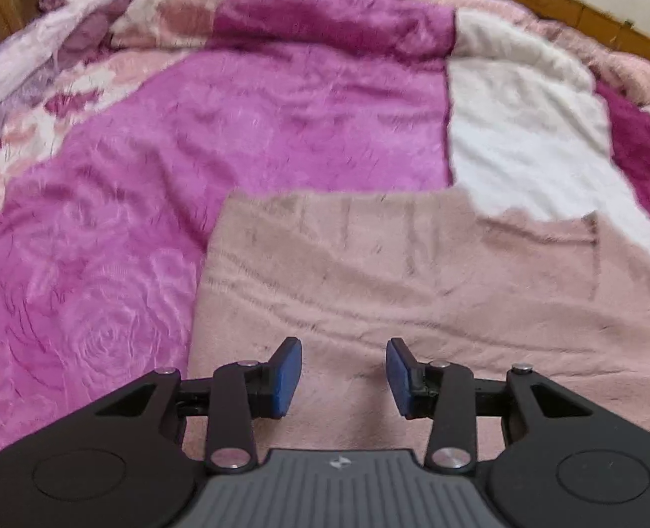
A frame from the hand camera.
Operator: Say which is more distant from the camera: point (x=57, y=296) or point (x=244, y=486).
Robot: Point (x=57, y=296)
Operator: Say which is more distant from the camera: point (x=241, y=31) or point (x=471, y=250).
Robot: Point (x=241, y=31)
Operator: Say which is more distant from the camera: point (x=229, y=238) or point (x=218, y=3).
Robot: Point (x=218, y=3)
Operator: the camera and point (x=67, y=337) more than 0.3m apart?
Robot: No
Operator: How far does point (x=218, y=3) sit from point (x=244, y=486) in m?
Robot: 0.648m
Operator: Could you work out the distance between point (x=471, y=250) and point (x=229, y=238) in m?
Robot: 0.169m
